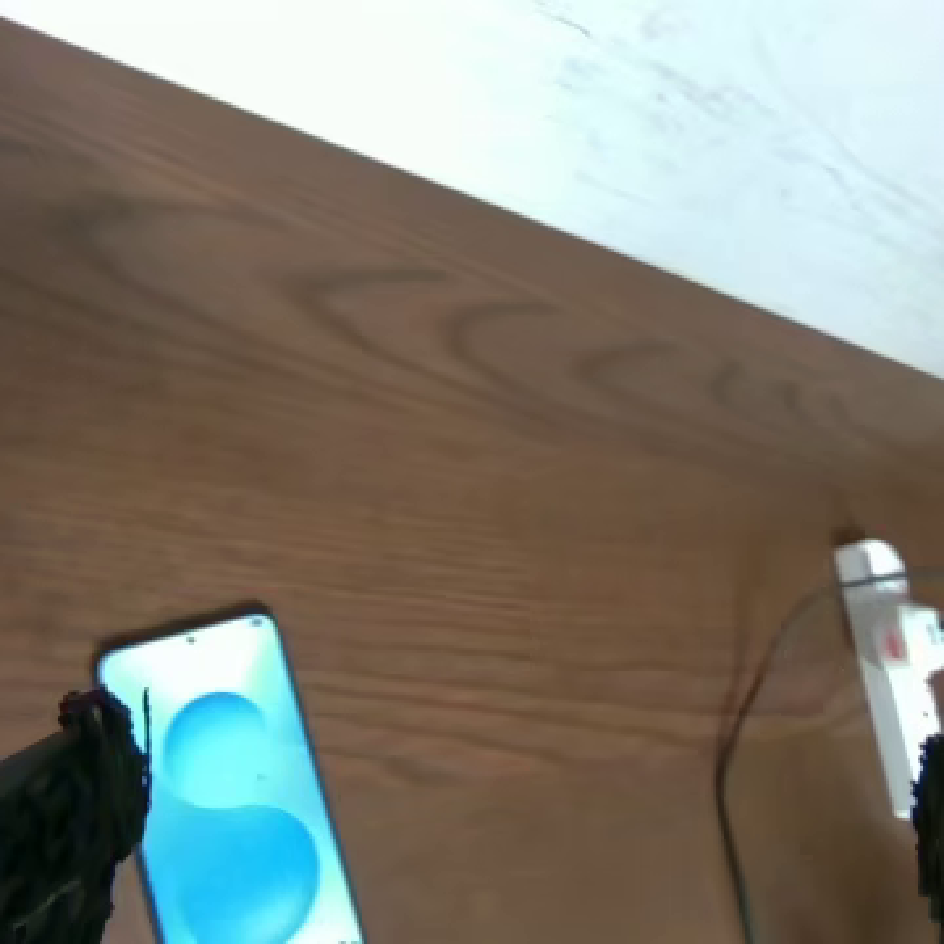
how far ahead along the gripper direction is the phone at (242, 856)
16.1 cm.
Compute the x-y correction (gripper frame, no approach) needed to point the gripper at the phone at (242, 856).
11.5 cm left, 20.9 cm down.
